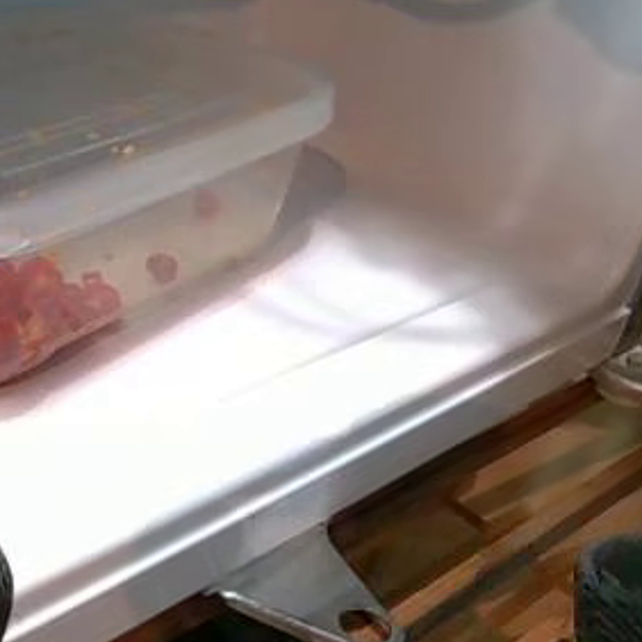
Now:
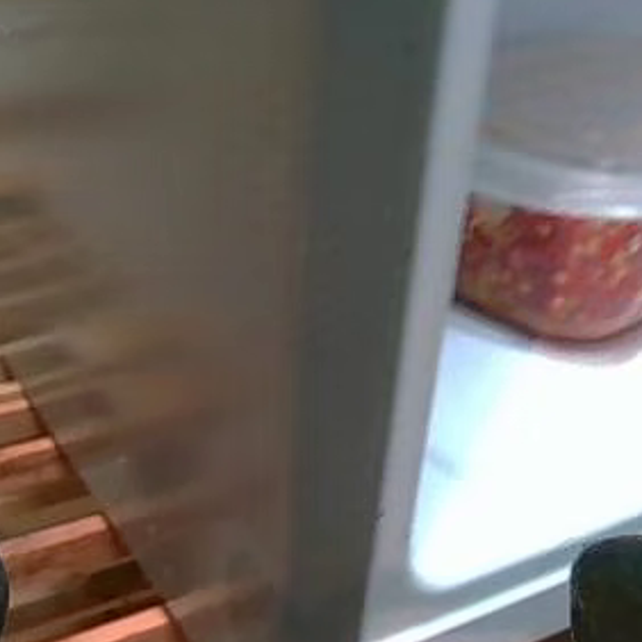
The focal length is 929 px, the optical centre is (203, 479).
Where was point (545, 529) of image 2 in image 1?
out of view
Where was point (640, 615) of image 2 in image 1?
on the gripper
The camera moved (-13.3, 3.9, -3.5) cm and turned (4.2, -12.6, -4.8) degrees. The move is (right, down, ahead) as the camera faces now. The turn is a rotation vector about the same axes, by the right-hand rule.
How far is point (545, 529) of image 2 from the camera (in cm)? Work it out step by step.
In image 1: out of view, so can't triangulate
Depth ~ 24.0 cm
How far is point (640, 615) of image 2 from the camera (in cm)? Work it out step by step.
In image 1: it moves with the camera, so can't triangulate
Depth ~ 8.8 cm
